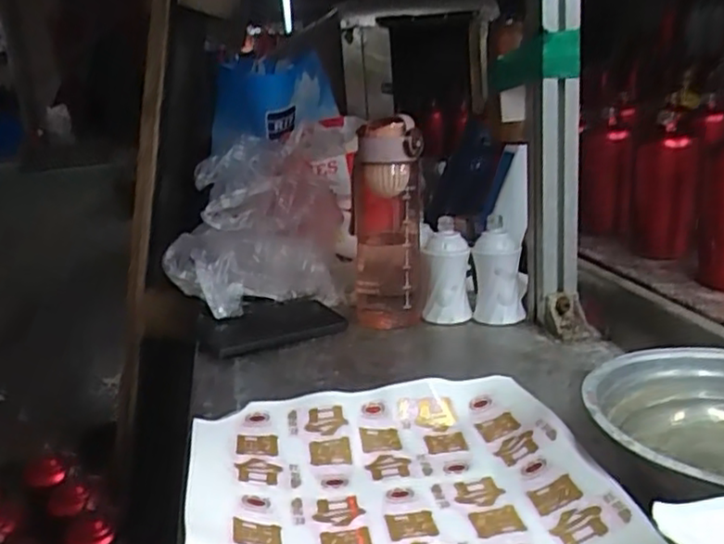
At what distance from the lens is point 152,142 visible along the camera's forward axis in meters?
1.140

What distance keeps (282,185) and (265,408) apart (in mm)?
391

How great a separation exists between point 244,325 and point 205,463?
331mm

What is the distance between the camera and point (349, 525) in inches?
16.90

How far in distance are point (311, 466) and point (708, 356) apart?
0.330m

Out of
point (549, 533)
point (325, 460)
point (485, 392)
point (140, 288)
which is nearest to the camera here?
point (549, 533)

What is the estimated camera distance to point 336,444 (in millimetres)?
517

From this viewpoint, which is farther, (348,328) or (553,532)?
(348,328)

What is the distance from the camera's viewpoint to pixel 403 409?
1.806 feet

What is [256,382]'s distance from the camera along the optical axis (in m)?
0.663

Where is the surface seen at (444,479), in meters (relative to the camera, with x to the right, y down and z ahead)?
(0.058, 0.146, 0.476)

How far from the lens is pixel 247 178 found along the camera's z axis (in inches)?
39.89

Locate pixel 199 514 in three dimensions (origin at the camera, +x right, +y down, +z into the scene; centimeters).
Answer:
(-9.7, 14.5, 40.3)

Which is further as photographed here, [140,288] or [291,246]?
[140,288]

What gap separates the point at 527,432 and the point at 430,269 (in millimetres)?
331

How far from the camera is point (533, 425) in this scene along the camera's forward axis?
1.653 feet

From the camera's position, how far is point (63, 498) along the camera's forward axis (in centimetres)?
87.8

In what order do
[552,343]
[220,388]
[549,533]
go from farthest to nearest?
[552,343]
[220,388]
[549,533]

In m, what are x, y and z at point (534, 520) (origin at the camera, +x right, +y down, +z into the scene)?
(0.109, 0.157, 0.428)

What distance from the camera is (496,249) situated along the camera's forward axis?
762mm

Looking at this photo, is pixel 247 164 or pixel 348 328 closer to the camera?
pixel 348 328

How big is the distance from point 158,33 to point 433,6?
0.787 meters

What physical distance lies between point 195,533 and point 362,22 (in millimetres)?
1639
